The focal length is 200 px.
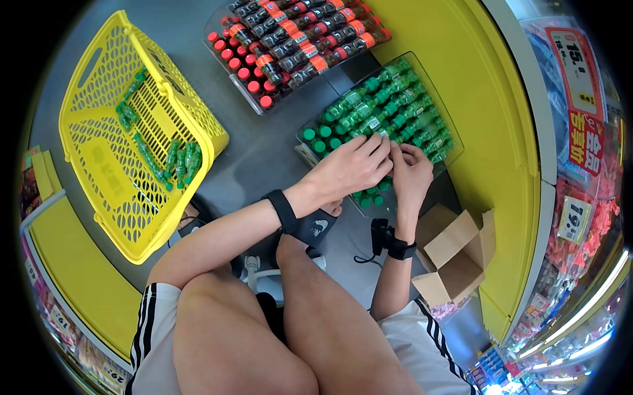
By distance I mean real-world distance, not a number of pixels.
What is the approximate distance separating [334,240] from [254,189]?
0.897 ft

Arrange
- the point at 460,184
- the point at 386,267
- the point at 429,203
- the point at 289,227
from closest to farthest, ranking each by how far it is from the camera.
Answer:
the point at 289,227, the point at 386,267, the point at 460,184, the point at 429,203

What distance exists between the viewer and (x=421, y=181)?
31.8 centimetres

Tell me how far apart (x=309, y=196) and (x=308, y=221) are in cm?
17.3

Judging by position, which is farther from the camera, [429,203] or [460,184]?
[429,203]

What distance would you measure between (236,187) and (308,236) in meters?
0.224

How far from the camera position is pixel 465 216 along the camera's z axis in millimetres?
421

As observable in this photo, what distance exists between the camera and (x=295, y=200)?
0.289 metres

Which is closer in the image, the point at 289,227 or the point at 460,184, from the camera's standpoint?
the point at 289,227

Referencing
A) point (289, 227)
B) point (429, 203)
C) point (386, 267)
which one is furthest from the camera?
point (429, 203)

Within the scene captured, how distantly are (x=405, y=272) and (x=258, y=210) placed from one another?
0.274 meters

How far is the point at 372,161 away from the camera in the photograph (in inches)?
11.74

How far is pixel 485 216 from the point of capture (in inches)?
15.57

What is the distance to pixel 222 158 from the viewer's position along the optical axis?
17.70 inches

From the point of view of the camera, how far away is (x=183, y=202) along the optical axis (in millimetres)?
228

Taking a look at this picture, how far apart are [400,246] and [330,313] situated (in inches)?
7.25

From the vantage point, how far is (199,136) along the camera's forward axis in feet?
0.656

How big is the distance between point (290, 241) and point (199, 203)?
269 mm

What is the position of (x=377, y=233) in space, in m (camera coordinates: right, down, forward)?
(0.094, 0.053, 0.372)

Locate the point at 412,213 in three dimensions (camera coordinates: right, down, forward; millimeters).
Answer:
(141, 14, 317)

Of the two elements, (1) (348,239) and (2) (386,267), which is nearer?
(2) (386,267)

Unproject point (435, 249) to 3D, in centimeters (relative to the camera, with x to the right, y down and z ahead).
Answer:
(26.1, 10.8, 43.4)

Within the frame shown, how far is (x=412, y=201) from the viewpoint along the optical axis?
31.6 cm
